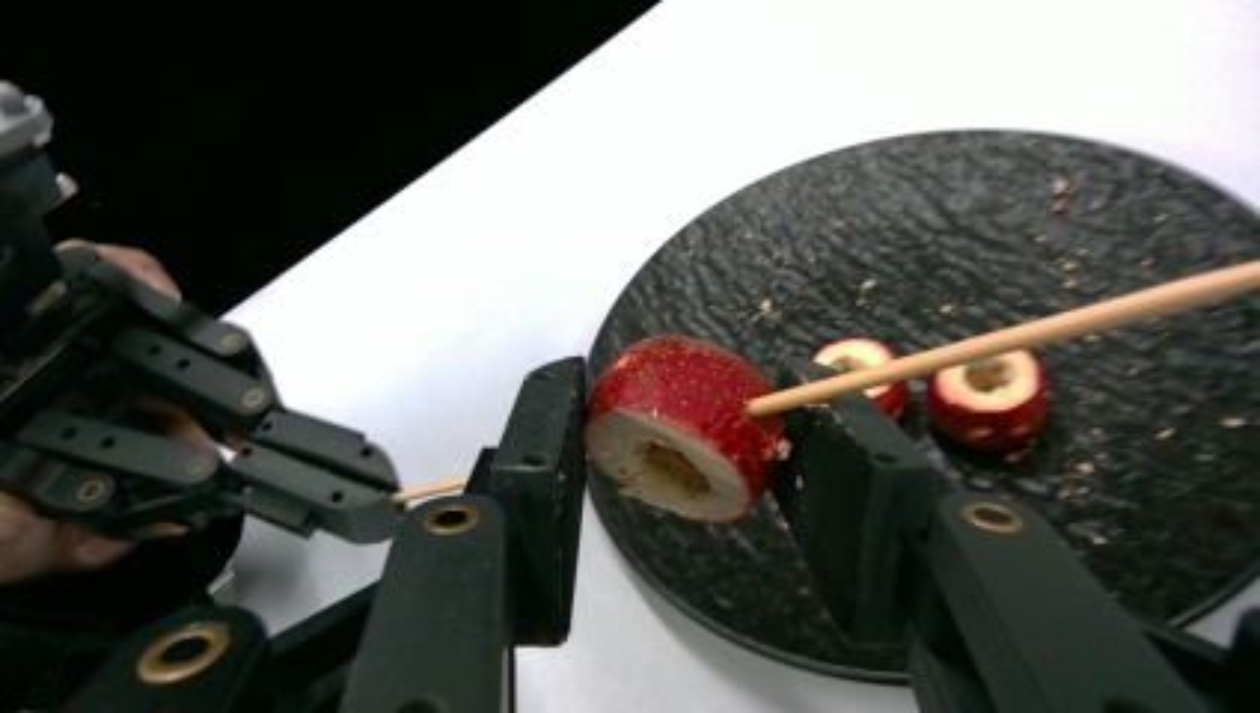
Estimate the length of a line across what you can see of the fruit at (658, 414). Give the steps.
Actual size ≈ 2.8 cm
Edge pixels: (596, 388), (774, 464)
Apparent size = √((774 − 596)² + (464 − 388)²) = 194 px
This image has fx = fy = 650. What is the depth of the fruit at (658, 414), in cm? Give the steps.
Depth = focal length × actual size ÷ apparent size = 650 × 2.8 ÷ 194 = 9.4 cm
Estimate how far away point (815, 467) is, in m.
0.087
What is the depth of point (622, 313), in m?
0.264
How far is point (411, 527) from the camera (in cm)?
6.6
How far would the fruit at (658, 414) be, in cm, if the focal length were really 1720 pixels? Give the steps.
Depth = focal length × actual size ÷ apparent size = 1720 × 2.8 ÷ 194 = 24.8 cm
